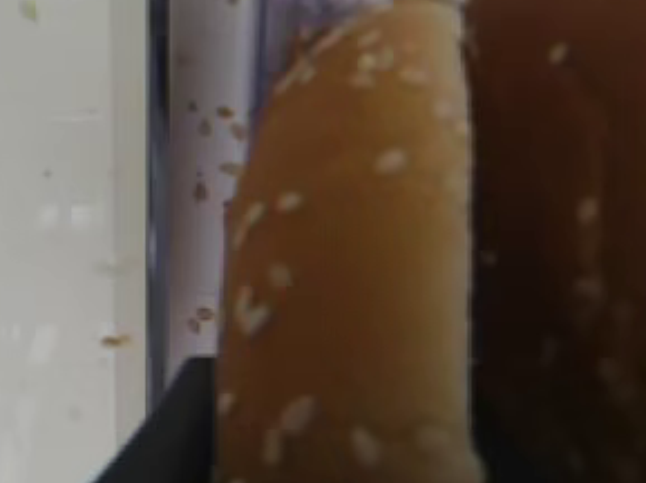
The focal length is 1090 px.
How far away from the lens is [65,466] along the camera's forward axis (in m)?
0.207

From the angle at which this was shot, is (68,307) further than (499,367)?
Yes

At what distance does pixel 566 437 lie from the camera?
0.363 ft

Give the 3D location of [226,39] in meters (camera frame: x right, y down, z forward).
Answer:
(-0.015, -0.031, 0.166)

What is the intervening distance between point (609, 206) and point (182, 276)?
0.099m

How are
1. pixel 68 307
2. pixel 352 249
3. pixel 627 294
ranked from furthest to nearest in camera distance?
pixel 68 307, pixel 627 294, pixel 352 249

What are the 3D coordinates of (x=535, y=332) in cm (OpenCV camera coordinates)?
(2.1, 0.9, 11.2)

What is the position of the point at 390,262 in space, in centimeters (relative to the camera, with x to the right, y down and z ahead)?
(0.5, 0.2, 8.0)

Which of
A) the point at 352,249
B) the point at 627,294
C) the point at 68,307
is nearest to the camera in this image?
the point at 352,249

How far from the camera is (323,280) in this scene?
8.1 cm

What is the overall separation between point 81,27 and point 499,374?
0.282 feet

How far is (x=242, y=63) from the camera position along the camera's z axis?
0.168m

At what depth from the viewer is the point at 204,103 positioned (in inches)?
6.77

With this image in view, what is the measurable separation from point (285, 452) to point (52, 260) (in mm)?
112

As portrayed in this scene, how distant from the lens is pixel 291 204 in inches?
3.31

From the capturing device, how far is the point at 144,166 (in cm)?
17.6

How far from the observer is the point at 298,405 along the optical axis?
0.267 ft

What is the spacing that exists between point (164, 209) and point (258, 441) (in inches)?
4.03

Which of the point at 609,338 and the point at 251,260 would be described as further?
the point at 609,338

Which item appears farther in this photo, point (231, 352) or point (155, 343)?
point (155, 343)

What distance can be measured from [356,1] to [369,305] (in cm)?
9.3

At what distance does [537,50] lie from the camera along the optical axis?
111mm

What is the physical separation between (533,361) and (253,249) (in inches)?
1.55
